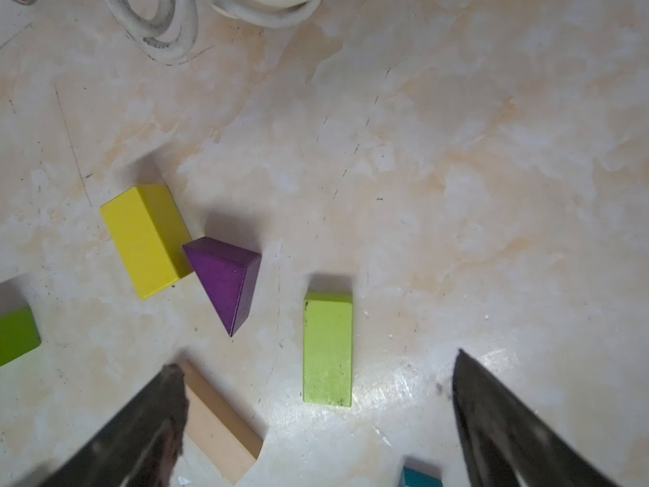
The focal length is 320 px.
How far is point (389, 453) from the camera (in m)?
0.209
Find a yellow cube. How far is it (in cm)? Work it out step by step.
Pixel: (143, 218)
Edges: (129, 189), (172, 283)
Size in the image = sqrt((172 - 129)**2 + (283 - 189)**2) = 103 px
Physical size ~ 5.9 cm
Distance from the camera = focal length * physical size / size in the image = 320 * 5.9 / 103 = 18.3 cm
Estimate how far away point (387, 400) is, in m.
0.208
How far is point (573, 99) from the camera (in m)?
0.185
